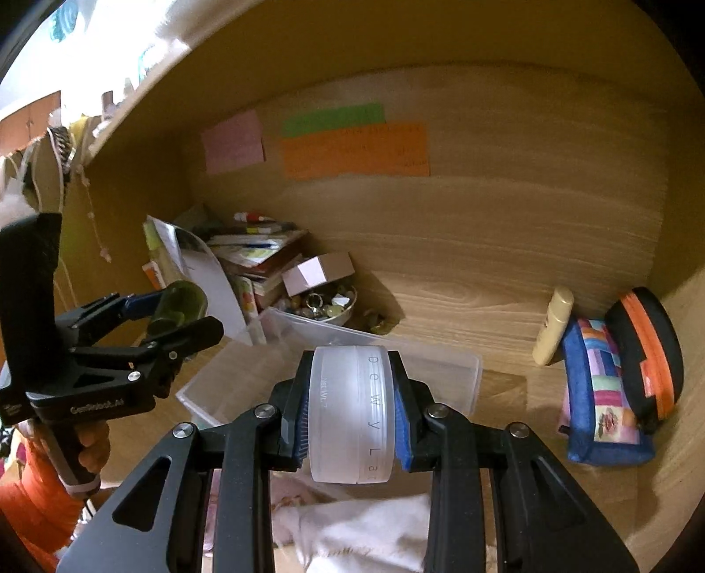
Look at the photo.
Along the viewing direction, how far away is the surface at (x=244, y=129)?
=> 34.4 cm.
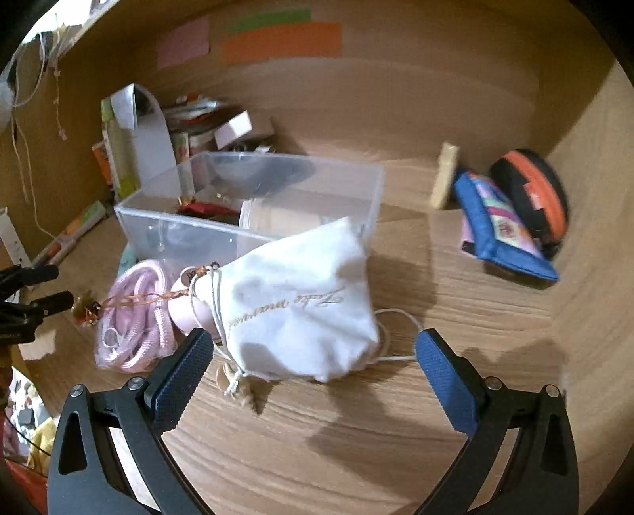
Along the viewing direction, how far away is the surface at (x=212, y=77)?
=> 32.3 cm.
